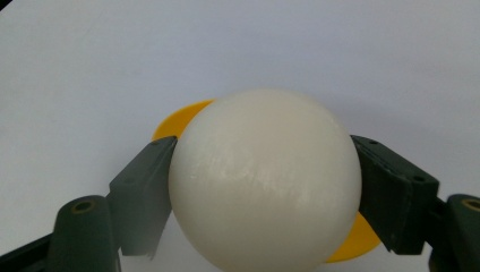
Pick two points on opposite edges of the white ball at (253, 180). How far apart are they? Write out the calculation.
True span ~ 6.3 cm
Opposite edges: (170, 180), (360, 180)
Apparent span = 360 - 170 = 190 px
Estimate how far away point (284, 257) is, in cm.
7.1
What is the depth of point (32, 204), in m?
0.202
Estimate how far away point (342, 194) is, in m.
0.075
